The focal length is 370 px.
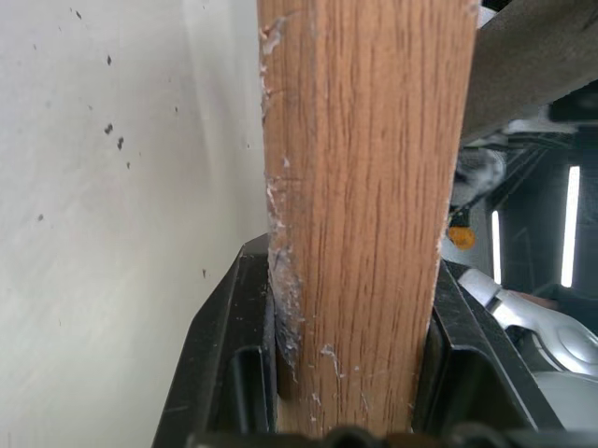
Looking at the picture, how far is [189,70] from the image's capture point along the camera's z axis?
0.563 ft

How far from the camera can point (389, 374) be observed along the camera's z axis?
65 millimetres

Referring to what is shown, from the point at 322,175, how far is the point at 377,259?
16 mm

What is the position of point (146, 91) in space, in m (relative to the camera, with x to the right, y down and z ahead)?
(-0.059, -0.051, 0.141)

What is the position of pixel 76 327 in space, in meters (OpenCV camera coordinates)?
(-0.067, 0.031, 0.109)

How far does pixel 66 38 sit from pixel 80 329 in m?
0.086

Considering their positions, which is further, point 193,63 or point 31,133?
point 193,63

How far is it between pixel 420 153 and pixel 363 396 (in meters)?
0.044

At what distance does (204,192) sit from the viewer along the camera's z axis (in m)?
0.189

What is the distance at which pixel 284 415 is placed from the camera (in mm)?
71

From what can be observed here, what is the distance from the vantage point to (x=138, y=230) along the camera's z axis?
0.139 metres

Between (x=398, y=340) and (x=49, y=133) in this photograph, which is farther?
(x=49, y=133)

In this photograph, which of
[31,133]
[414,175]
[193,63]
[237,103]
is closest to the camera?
[414,175]

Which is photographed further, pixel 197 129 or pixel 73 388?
pixel 197 129

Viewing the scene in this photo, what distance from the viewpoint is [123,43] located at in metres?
0.129

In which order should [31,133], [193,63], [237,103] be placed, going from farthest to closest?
[237,103] → [193,63] → [31,133]

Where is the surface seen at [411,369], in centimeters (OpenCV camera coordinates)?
(2.0, 2.6, 6.5)

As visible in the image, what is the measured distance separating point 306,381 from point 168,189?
117mm

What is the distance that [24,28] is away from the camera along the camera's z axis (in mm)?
93

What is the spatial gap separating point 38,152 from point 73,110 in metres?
0.018

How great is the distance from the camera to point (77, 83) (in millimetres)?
109

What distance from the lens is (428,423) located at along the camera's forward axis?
0.211 feet
